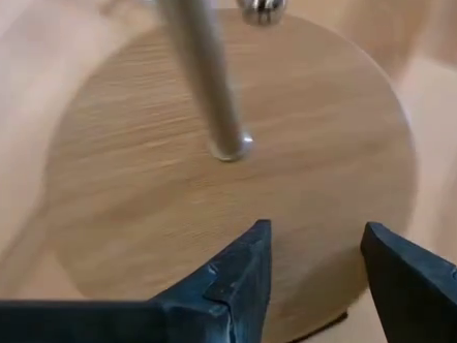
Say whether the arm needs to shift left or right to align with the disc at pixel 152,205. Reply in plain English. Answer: Relative to the gripper, the disc at pixel 152,205 is on the left.
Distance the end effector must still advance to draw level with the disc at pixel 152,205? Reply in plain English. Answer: The forward offset of the disc at pixel 152,205 from the gripper's fingertips along the approach axis is 1.1 cm.
